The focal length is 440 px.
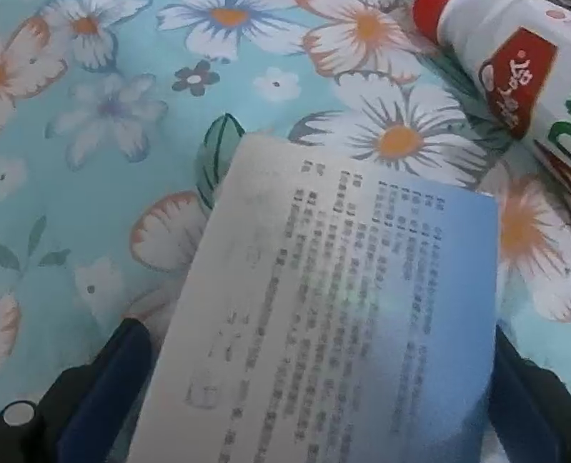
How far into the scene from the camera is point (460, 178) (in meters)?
0.144

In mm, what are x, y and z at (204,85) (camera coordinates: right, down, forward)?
(-31, -55, 156)

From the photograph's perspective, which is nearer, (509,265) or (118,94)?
(509,265)

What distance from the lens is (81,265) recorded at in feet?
0.398

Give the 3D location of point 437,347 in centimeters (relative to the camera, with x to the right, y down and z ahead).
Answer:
(3.3, 2.6, 9.0)

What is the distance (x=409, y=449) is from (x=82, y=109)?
6.03 inches

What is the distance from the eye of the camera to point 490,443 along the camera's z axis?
0.103m

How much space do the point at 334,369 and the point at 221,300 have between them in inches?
1.10

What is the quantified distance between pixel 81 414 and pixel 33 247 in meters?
0.069

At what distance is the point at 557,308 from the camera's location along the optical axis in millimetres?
123

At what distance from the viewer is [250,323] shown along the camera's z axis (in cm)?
9.1

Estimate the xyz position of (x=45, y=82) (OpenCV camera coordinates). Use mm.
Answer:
(-100, -60, 155)

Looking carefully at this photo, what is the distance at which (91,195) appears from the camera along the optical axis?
0.132 m

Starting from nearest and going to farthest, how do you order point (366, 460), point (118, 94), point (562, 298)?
point (366, 460)
point (562, 298)
point (118, 94)

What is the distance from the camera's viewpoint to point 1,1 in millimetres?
181

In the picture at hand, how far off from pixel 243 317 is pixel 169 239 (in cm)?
4.6

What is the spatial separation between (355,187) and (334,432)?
0.059m

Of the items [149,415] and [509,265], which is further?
[509,265]

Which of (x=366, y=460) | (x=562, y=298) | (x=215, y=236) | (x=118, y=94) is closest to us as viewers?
(x=366, y=460)

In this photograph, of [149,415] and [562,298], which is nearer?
[149,415]

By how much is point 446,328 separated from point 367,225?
3.1 cm

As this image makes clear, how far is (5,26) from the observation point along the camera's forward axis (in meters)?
0.172

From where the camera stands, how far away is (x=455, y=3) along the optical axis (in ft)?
0.507
